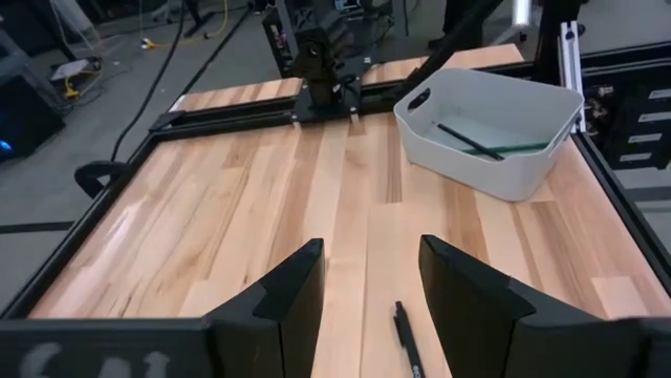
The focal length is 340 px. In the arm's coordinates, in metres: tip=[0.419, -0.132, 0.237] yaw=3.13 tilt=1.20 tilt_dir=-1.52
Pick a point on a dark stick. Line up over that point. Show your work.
Dark stick: at (469, 141)
Where the gripper would land: below the image
Gap right in the image: about 0.140 m
Gap up in the image: about 0.339 m
Image right, in the arm's axes = (cos(yaw), sin(yaw)) = (cos(3.13), sin(3.13)) = (-1.000, 0.012)
Image up, in the arm's axes = (-sin(yaw), cos(yaw)) = (-0.012, -1.000)
Move = gap right * image right + gap up * image up = 0.140 * (-1.000, 0.012) + 0.339 * (-0.012, -1.000) = (-0.144, -0.337) m
Goal = tip + move = (0.419, -0.132) + (-0.144, -0.337) = (0.275, -0.469) m
Distance to move = sqrt((-0.144)^2 + (-0.337)^2) = 0.366 m
Lined up already (within 0.02 m)? 0.366 >= 0.02, so no
